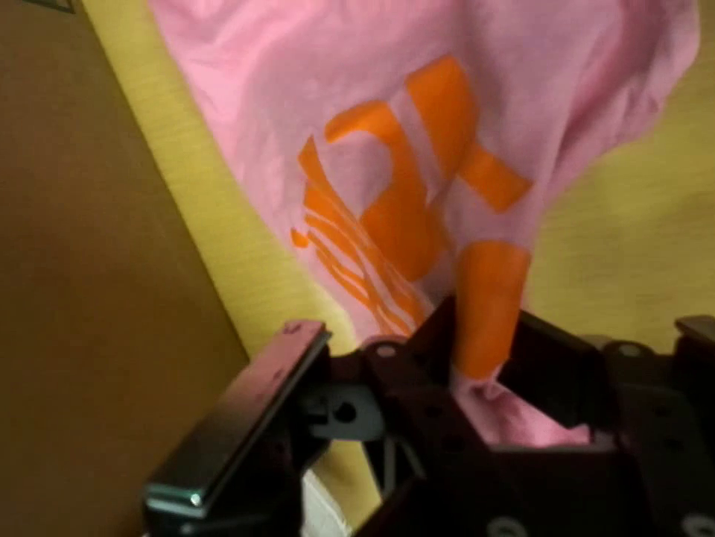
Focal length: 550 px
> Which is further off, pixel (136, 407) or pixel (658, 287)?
Pixel (658, 287)
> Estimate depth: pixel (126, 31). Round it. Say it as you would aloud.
Thirteen inches
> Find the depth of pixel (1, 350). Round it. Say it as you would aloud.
Eight inches
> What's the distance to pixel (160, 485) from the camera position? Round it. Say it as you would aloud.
Three inches
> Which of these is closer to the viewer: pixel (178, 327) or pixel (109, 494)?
Pixel (109, 494)
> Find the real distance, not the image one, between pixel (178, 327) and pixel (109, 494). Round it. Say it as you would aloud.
Four inches
